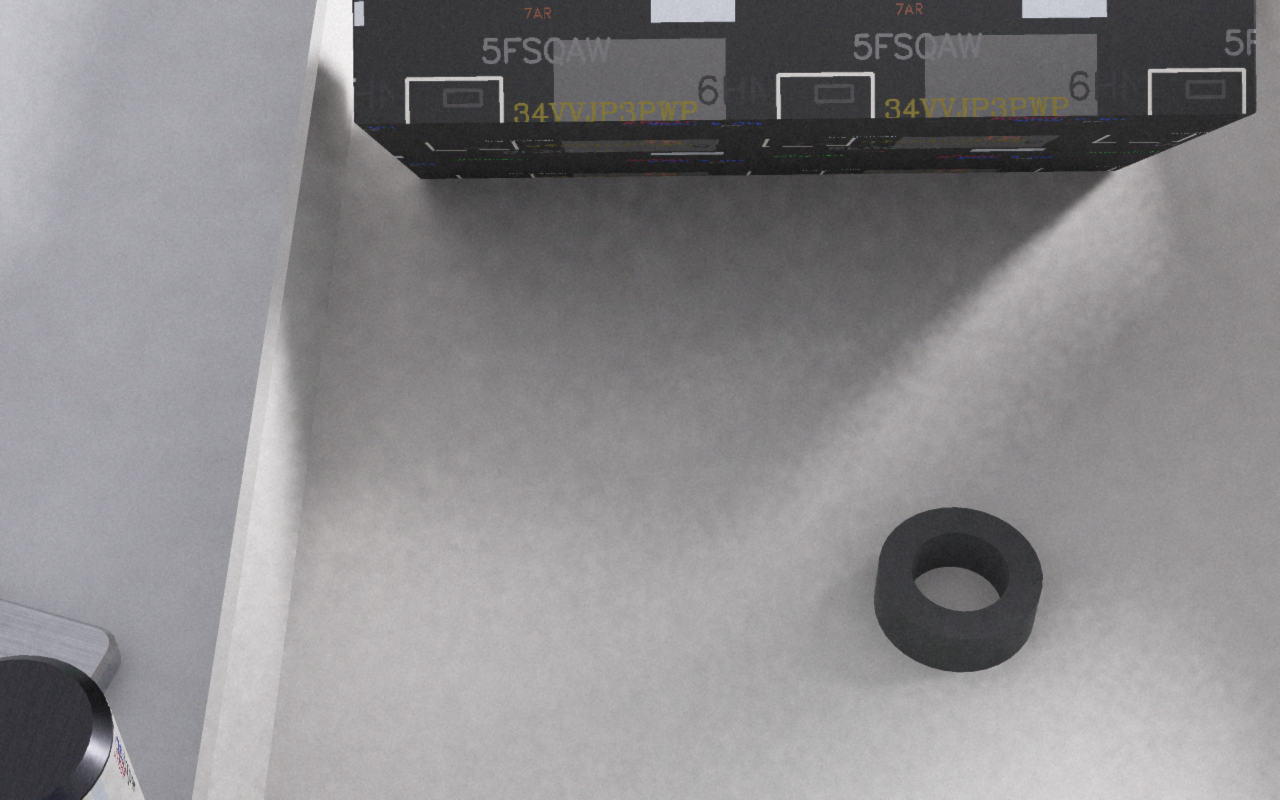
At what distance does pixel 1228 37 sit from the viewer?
63.6cm

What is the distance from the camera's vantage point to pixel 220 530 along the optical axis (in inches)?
27.91

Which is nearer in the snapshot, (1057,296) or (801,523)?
(801,523)

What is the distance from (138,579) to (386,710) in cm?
10.5

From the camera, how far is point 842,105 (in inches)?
25.04

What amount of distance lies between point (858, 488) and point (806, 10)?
0.572 ft

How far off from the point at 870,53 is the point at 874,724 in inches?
8.39

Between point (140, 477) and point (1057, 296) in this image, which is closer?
point (140, 477)

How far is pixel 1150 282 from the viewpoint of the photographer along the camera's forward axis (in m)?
0.781

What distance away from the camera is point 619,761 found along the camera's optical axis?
64.3 centimetres

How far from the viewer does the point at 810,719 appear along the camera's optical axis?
653 mm

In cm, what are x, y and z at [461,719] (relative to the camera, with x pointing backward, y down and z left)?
(-65.4, 10.3, 5.7)

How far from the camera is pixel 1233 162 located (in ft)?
2.708

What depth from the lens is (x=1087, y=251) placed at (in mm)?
792

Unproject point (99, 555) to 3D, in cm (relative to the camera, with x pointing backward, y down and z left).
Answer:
(-70.2, 5.4, 18.7)

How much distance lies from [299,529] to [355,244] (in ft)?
0.464

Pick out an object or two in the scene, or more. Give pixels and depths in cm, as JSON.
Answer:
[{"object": "box", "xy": [794, 84], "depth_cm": 63.6}]
